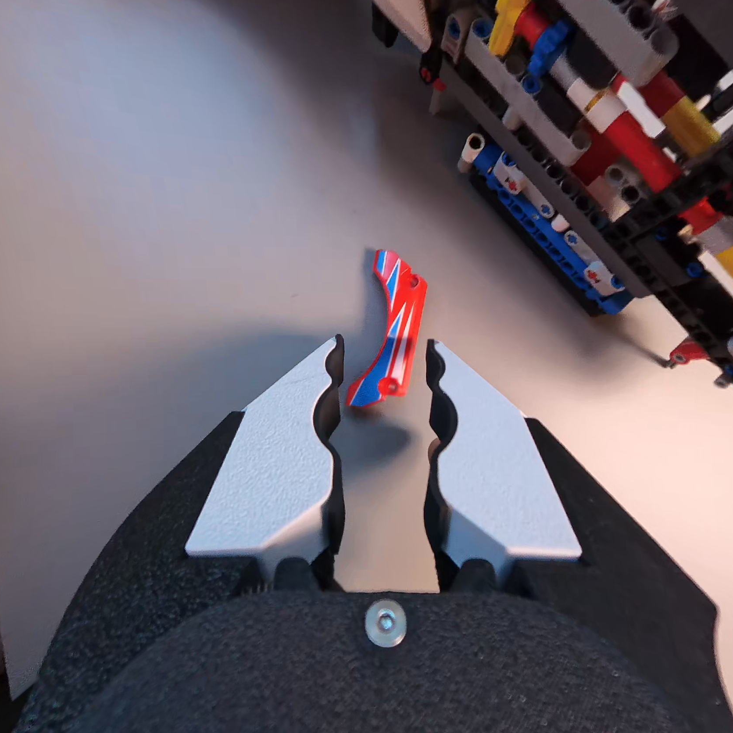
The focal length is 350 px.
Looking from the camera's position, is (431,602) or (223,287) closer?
(431,602)

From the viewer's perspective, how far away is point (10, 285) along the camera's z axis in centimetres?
17.7

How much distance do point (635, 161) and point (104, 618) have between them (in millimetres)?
163

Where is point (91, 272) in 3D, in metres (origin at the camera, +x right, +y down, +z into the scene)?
(-0.128, -0.043, 0.175)

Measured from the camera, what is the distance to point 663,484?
0.156 m

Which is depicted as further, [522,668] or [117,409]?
[117,409]

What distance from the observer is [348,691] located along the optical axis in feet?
0.139

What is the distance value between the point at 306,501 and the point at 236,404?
11.0 centimetres

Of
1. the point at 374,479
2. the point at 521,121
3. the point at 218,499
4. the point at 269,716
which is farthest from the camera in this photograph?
the point at 374,479

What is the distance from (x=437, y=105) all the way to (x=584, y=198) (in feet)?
0.284

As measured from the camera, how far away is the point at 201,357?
17.1 centimetres

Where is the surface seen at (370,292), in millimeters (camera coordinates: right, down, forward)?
(3, -35, 169)

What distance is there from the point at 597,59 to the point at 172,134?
0.177 meters

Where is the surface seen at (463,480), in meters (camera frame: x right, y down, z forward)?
(0.021, 0.025, 0.074)

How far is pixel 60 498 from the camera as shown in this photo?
0.170 meters

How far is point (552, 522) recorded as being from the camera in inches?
2.53

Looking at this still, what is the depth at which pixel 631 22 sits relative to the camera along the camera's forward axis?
0.084 meters

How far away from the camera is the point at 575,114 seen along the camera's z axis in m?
0.109

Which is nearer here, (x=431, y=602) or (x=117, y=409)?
(x=431, y=602)

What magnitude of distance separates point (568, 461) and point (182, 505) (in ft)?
0.270

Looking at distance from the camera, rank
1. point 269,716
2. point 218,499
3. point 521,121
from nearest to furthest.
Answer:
point 269,716 < point 218,499 < point 521,121

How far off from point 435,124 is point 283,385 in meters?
0.149

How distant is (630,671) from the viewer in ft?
0.138
